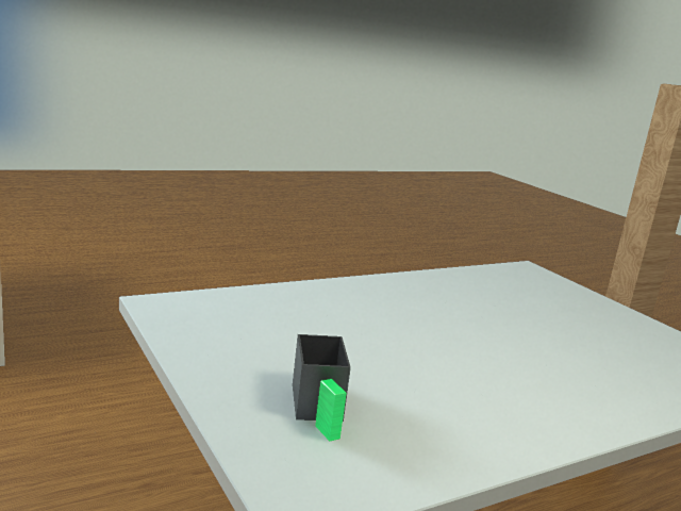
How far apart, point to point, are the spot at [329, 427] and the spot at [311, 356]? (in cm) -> 14.6 cm
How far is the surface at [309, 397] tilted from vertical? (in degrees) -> 0°
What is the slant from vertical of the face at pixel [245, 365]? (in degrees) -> 90°
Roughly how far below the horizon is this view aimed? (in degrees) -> 18°
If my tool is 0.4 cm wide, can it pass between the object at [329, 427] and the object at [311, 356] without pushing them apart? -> yep
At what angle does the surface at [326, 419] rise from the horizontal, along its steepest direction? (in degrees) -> 90°
